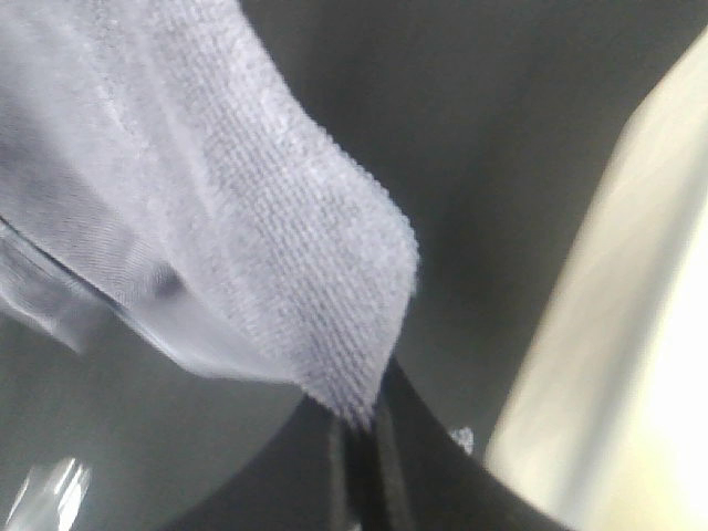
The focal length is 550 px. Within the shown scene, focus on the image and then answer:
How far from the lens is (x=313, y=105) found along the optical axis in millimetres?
456

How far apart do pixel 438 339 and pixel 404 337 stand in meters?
0.026

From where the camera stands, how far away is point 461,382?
1.356 ft

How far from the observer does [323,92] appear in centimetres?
45.6

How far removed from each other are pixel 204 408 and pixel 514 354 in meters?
0.235

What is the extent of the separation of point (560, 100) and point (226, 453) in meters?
0.377

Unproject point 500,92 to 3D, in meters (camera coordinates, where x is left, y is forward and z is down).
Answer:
(-0.119, 0.454, -0.125)

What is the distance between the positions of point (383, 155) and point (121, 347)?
251 mm

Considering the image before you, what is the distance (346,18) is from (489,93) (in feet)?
0.443

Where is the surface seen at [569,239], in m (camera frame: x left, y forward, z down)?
(-0.167, 0.433, -0.005)

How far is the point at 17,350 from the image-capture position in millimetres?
421

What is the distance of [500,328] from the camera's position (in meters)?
0.420

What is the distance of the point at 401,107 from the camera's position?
1.487ft

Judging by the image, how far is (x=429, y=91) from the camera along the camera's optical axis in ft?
1.493

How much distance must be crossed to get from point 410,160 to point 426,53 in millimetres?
93

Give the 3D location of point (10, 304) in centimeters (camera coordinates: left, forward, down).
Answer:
(26.0, 42.2, 4.4)

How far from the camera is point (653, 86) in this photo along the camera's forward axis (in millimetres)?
454

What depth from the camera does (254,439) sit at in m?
0.407
